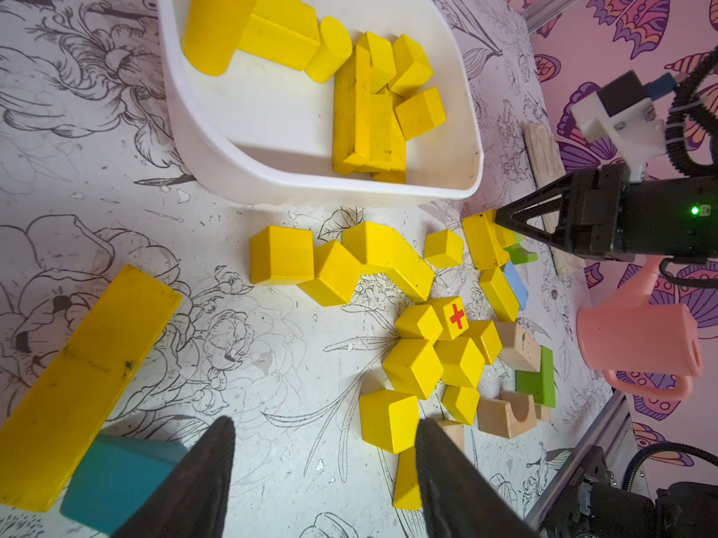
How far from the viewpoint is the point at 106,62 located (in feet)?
0.49

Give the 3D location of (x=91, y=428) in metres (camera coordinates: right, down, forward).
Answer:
(-0.111, 0.062, 0.115)

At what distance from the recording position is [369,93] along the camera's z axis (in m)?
0.24

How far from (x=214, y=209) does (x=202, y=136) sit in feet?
0.22

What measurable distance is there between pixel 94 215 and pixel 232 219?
6.9cm

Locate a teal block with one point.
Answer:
(116, 480)

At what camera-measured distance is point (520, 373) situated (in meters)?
0.37

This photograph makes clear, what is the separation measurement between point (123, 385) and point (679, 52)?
0.84m

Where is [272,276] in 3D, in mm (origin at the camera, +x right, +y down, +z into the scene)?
(-49, 4, 164)

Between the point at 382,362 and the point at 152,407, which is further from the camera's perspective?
the point at 382,362

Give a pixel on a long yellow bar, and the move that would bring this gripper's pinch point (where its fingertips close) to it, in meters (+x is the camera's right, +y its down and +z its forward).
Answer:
[69, 386], offset (-0.108, -0.004, 0.017)

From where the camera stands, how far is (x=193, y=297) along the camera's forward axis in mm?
161

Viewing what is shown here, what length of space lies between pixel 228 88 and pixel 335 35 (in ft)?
0.30

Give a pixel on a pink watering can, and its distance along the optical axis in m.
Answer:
(639,339), 0.474 m

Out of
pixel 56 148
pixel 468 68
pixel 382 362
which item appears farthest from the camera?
pixel 468 68

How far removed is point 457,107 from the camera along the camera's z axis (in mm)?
279

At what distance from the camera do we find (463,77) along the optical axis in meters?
0.28

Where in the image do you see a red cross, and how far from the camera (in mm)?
[455, 317], 270 mm

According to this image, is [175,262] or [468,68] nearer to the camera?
[175,262]

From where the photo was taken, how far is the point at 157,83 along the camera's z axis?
16.5cm

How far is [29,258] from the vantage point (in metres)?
0.12
